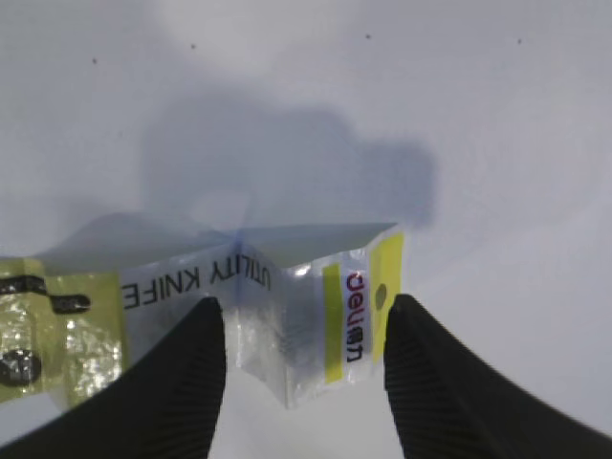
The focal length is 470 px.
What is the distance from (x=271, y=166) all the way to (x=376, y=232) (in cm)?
3.4

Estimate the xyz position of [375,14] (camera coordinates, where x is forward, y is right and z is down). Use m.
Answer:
(0.116, 0.017, -0.049)

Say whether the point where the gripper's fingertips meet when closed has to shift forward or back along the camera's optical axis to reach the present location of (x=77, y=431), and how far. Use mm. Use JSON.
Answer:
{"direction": "back", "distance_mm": 56}

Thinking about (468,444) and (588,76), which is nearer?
(468,444)

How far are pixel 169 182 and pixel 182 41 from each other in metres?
0.033

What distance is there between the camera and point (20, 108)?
0.105 metres

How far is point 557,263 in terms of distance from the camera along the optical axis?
15.2 cm

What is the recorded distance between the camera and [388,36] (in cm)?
11.9

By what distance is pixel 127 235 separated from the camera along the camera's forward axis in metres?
0.118

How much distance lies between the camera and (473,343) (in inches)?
6.05

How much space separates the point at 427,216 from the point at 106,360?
0.092 meters

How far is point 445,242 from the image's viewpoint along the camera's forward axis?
140mm

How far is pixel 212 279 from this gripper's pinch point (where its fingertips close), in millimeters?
25

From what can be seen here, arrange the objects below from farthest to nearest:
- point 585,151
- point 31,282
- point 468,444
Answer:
point 585,151 → point 31,282 → point 468,444

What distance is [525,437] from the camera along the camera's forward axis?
63mm

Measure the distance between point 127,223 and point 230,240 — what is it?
0.085ft

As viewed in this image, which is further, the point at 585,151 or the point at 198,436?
the point at 585,151

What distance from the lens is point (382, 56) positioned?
120 mm

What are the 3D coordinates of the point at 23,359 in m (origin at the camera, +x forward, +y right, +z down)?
(0.120, -0.072, 0.037)

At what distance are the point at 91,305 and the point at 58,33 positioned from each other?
60mm

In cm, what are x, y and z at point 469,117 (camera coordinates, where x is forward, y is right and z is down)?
(13.0, 4.4, -2.6)

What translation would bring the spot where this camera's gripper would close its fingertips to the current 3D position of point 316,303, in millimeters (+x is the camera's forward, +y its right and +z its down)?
(-7, 3, -3)

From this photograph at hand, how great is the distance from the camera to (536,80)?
13.1 cm

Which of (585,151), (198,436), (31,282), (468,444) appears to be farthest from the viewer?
(585,151)

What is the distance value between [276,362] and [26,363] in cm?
6.4

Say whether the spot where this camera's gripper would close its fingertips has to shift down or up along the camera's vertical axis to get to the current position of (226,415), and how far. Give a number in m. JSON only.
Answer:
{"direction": "down", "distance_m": 0.035}
